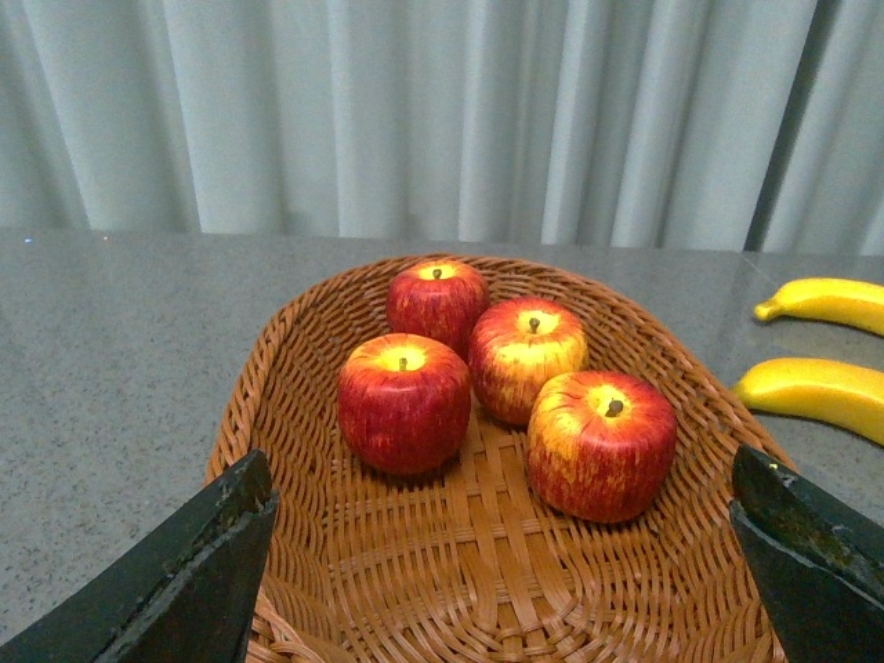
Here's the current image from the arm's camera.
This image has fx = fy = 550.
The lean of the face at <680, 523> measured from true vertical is 34°.
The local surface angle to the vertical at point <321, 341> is 27°.
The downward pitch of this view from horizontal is 29°.
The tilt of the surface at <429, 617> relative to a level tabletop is 2°.
